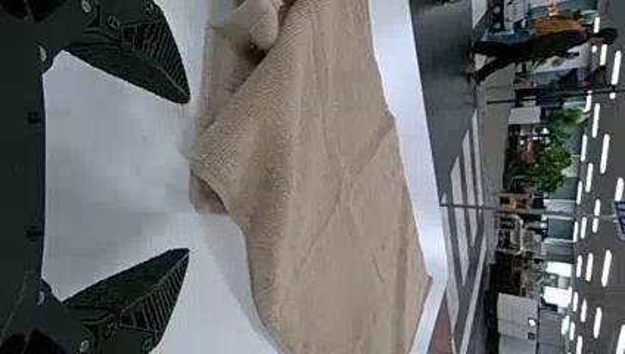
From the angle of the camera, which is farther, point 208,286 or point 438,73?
point 438,73

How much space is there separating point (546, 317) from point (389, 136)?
9.120 meters

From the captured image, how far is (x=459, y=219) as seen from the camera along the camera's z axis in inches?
190.78

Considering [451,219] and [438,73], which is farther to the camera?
[451,219]

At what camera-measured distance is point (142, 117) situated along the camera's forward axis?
193 millimetres

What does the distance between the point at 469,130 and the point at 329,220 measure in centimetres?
593.5

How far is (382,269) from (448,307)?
4.806 meters

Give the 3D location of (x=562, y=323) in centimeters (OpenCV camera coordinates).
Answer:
(555.9, 329.7, 703.6)

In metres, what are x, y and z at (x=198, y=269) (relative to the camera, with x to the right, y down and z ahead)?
(-0.082, 0.067, 0.229)

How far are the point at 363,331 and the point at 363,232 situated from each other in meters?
0.136

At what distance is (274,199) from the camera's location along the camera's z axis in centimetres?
25.5

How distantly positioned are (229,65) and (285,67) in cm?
4.3

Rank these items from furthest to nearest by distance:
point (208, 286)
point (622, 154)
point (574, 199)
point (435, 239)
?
point (574, 199) > point (622, 154) > point (435, 239) > point (208, 286)

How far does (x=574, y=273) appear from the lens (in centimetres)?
720.4

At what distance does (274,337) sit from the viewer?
28.4 centimetres

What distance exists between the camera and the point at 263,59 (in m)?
0.262

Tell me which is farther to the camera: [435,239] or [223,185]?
[435,239]

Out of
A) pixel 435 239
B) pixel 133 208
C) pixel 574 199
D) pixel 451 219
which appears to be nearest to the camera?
pixel 133 208

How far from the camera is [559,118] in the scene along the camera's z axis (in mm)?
10059

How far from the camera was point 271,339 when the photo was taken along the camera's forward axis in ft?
0.949

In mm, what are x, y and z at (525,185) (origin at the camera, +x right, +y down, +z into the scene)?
(6365, 282, 9470)

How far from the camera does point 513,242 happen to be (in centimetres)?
793.8

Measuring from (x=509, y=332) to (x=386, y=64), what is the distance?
28.429ft
